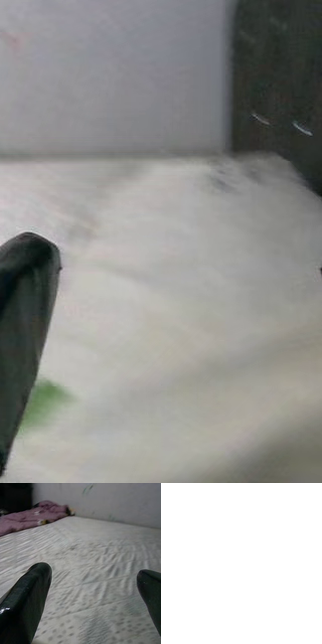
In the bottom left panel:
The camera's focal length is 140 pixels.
how far away is pixel [74, 567] from the camera in this shot
Report lengths in m. 0.536 m
Please identify which of pixel [71, 557] and pixel [98, 611] is nearest the camera. pixel [98, 611]
Camera-to-pixel [71, 623] range (m)? 0.313 m
how far away is pixel [98, 611] from pixel [71, 557]
Report lengths in m. 0.323 m
